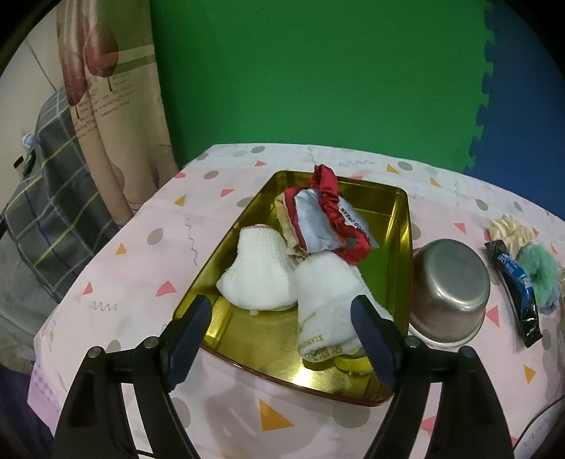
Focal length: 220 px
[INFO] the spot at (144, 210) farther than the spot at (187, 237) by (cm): 7
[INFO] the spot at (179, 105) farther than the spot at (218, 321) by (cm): 29
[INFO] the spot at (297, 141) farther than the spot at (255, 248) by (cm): 25
